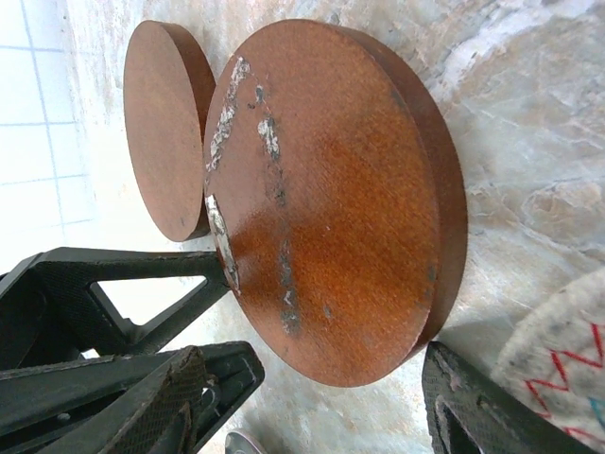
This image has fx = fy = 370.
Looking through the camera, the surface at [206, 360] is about 10 centimetres away.
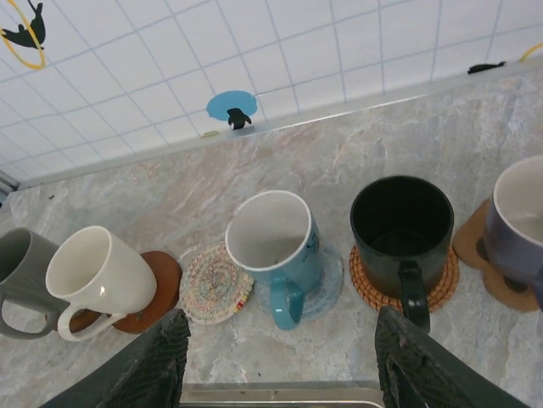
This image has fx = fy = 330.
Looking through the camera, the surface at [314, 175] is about 46 centimetres away.
